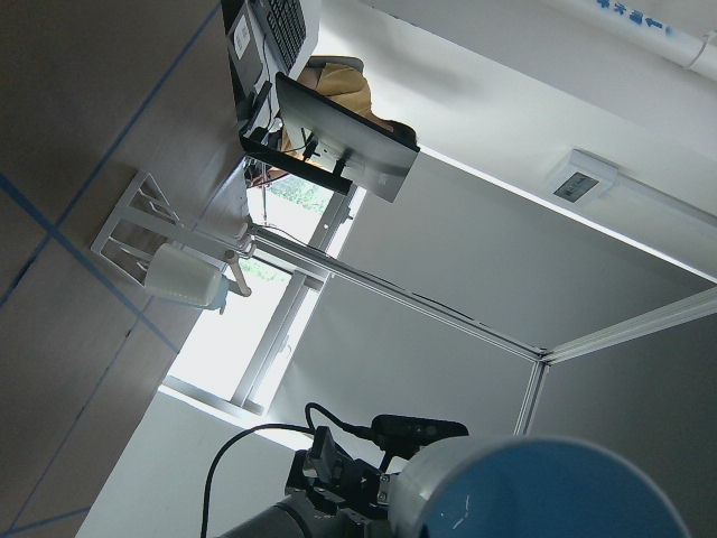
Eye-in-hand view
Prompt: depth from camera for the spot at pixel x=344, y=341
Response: 2.60 metres

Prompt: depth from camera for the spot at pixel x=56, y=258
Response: 0.62 metres

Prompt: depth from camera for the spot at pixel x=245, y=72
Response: 1.05 metres

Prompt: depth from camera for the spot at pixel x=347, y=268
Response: 1.46 metres

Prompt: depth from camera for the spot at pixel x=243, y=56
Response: 1.00 metres

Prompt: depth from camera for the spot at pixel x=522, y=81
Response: 2.26 metres

